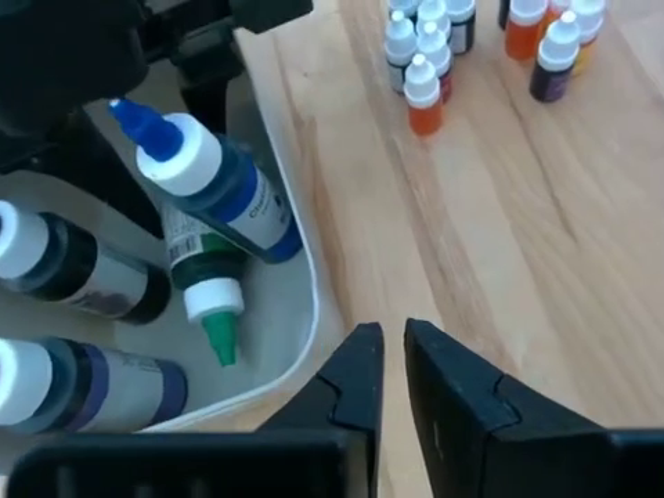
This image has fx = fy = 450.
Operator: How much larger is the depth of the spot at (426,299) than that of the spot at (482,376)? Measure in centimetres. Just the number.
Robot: 14.3
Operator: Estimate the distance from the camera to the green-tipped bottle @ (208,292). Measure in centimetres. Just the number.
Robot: 21.3
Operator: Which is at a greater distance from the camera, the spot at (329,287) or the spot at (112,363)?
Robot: spot at (329,287)
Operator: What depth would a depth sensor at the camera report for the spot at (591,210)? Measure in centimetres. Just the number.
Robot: 21.0
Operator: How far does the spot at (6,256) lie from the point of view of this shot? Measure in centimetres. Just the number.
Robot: 16.4
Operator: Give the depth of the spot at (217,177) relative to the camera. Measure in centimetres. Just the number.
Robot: 17.2
